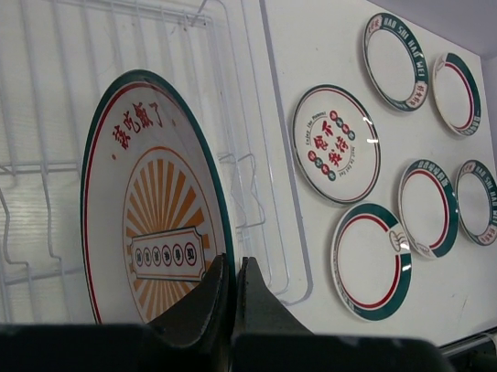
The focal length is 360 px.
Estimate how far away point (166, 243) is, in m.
0.192
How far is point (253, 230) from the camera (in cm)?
50.3
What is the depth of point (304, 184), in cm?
56.3
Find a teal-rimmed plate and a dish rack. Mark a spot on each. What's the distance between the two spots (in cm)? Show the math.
Teal-rimmed plate: at (478, 194), depth: about 84.7 cm
Dish rack: at (40, 59), depth: about 38.1 cm
Gap in the image plane: about 77.5 cm
Depth gap = 84.7 - 38.1 = 46.6 cm
Distance = sqrt(gap in the image plane^2 + depth gap^2) = sqrt(77.5^2 + 46.6^2) = 90.4 cm
